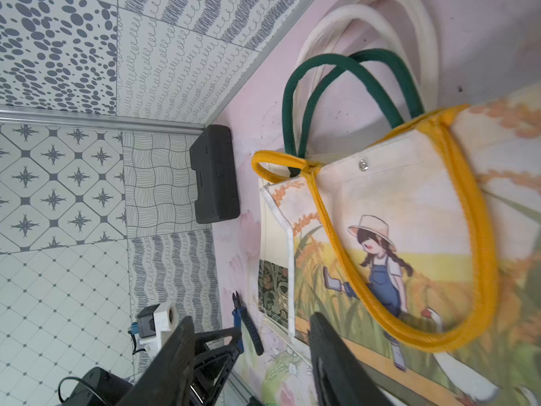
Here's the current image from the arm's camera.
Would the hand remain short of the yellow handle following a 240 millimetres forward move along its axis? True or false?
false

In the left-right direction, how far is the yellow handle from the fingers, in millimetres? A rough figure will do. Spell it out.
right one hundred thirty millimetres

